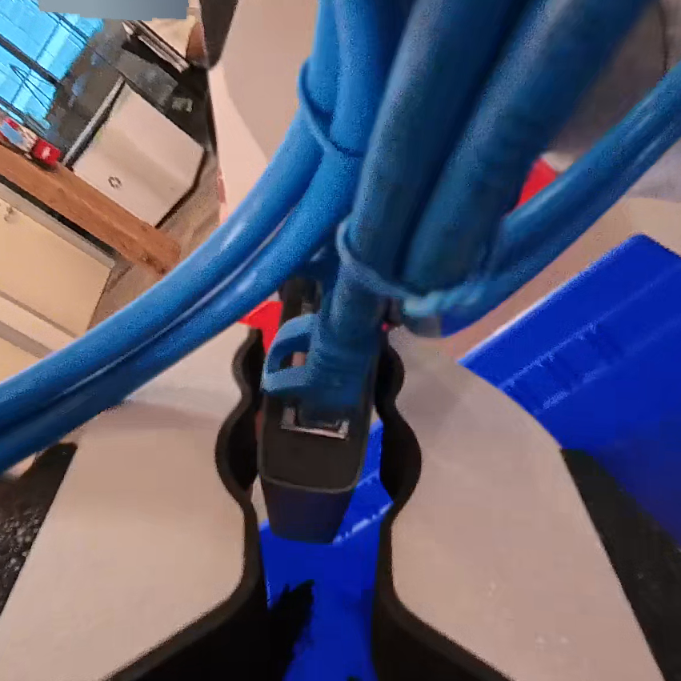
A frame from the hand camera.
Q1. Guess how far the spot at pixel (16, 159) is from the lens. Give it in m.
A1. 3.491 meters

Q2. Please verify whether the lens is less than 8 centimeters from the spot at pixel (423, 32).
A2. yes

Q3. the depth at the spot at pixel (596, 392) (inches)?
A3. 13.0 inches

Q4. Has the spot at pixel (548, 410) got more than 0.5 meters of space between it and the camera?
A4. no

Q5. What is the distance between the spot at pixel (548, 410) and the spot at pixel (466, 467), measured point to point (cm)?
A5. 26.5 centimeters

